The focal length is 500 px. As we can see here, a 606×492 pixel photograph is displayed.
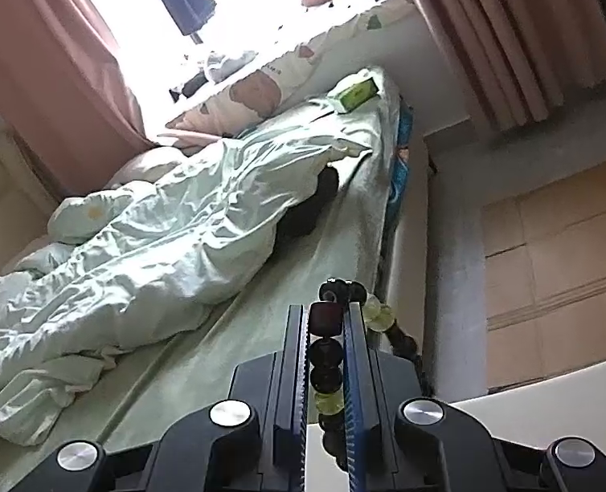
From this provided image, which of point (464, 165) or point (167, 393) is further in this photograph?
point (464, 165)

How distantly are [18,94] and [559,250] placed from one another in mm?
2432

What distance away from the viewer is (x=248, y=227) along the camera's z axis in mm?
980

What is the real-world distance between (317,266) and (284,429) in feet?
2.54

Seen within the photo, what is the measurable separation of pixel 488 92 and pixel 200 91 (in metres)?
1.44

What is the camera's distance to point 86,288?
1.16m

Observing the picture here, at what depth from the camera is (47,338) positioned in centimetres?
103.6

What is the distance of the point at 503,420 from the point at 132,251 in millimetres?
1128

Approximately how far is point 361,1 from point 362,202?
4.088ft

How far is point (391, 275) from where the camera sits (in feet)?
3.38

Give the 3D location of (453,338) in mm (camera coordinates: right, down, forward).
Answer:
(362, 229, 1151)

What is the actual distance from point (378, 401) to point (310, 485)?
46.5 centimetres

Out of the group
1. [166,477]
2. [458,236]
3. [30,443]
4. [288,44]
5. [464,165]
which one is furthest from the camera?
[288,44]

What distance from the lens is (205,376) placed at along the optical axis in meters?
0.77

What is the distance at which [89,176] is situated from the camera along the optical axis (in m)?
2.31

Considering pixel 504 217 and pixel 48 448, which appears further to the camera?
pixel 504 217

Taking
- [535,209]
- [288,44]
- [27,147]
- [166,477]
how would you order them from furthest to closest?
1. [27,147]
2. [288,44]
3. [535,209]
4. [166,477]

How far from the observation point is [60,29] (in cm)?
179.8

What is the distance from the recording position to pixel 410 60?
5.577 ft

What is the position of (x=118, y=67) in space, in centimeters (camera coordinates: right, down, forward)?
(-79.4, -74.5, 190.5)

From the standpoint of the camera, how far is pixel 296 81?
1865 millimetres

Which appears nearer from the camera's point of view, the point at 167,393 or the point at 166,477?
the point at 166,477

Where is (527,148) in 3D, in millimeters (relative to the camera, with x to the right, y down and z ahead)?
(781, -329, 1571)
